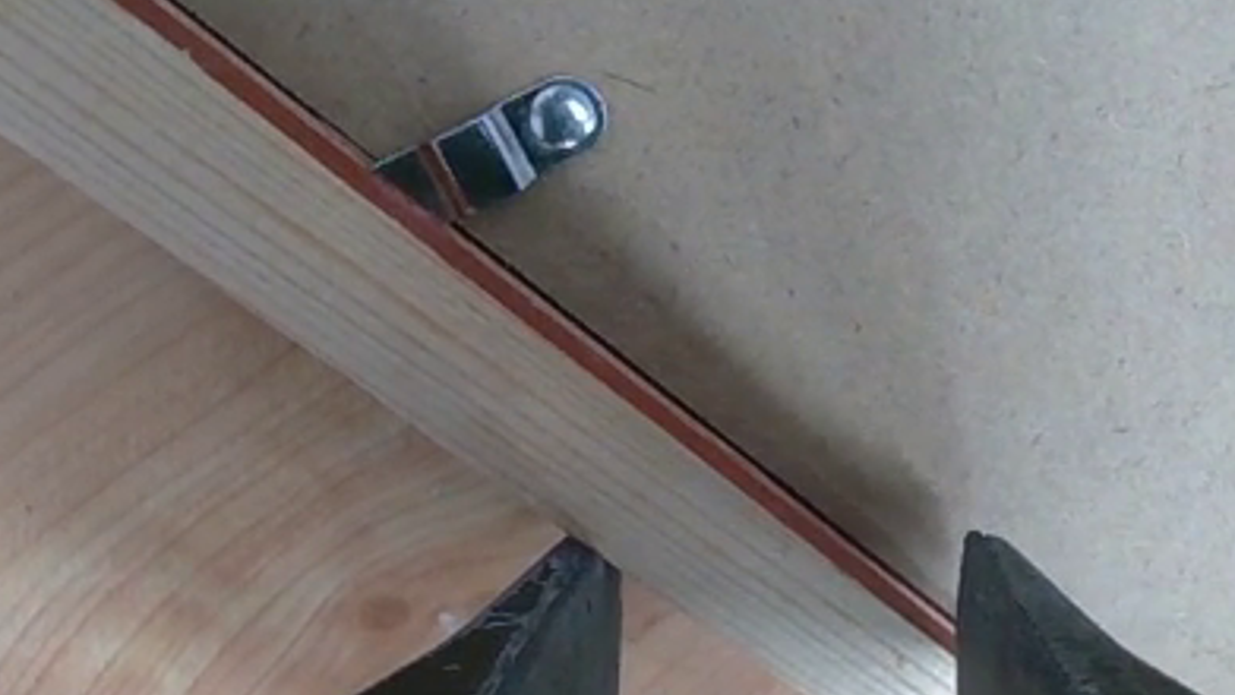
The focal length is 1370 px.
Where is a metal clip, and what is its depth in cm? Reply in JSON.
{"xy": [462, 172], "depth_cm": 12.8}
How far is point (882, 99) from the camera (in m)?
0.14
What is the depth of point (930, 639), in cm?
16.2
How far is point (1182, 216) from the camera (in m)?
0.15
